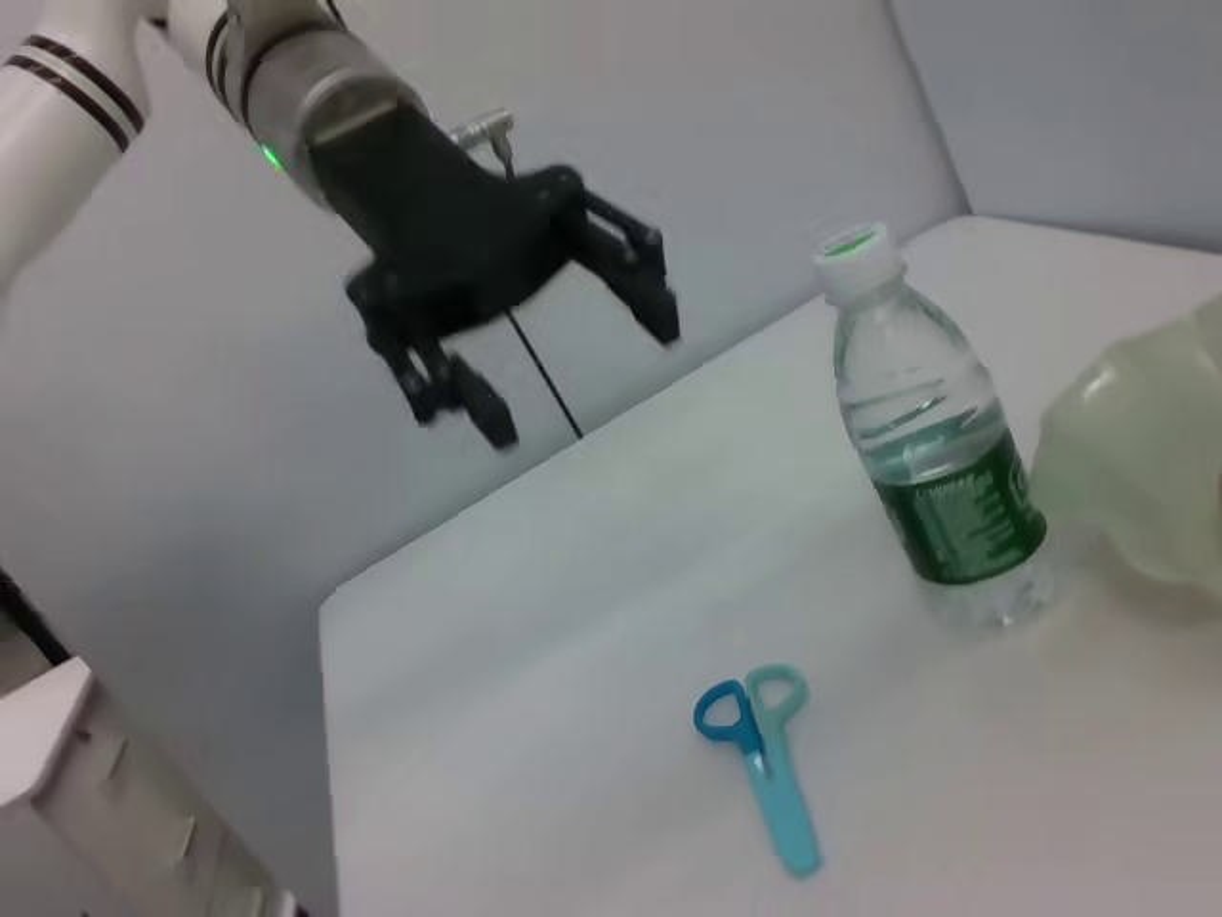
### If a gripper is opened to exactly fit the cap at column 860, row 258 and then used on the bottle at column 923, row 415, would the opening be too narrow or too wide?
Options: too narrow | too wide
too narrow

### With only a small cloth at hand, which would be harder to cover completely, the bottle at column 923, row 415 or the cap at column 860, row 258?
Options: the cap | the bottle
the bottle

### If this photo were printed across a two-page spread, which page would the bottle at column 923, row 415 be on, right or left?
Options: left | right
right

